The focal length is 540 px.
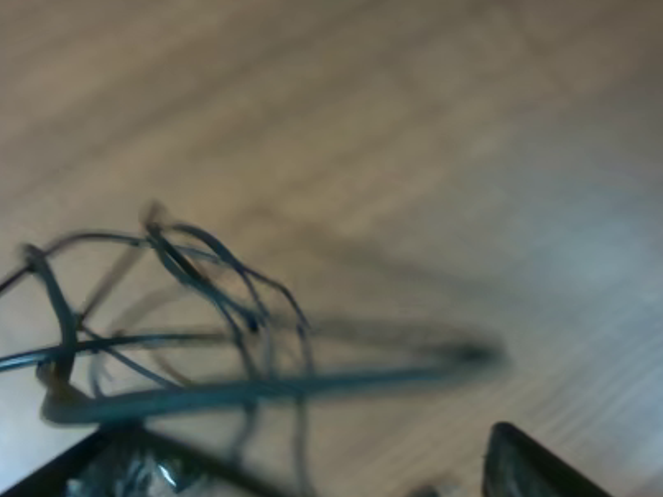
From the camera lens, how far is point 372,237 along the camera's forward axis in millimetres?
379

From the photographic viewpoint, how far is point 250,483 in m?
0.33

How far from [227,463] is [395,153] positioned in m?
0.24

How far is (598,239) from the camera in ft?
1.26

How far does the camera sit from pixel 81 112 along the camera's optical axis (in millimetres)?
397

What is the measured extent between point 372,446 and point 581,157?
26.0 cm

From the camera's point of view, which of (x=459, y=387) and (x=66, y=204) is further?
(x=66, y=204)

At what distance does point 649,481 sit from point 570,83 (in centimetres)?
28.9

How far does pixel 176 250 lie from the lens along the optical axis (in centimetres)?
36.9

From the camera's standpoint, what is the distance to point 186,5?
0.42 meters

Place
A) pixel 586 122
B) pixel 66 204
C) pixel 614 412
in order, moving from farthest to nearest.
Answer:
pixel 586 122, pixel 66 204, pixel 614 412

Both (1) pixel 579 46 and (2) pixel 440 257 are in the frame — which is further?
(1) pixel 579 46

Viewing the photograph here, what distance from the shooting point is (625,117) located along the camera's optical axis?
1.349 ft

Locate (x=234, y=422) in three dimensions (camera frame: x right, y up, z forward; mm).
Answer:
(-63, -112, 342)

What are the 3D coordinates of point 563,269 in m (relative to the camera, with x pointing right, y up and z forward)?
(0.163, -0.015, 0.377)

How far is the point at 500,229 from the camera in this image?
0.38 metres

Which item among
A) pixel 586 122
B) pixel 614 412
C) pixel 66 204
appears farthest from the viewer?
pixel 586 122

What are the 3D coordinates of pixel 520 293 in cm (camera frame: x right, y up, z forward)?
(13.1, -3.1, 37.1)

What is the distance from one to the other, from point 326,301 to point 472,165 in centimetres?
14.9

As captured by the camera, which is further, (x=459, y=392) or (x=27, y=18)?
(x=27, y=18)

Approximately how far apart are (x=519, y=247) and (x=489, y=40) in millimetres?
171

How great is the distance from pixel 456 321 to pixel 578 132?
176 mm

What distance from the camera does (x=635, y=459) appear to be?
34.5 centimetres
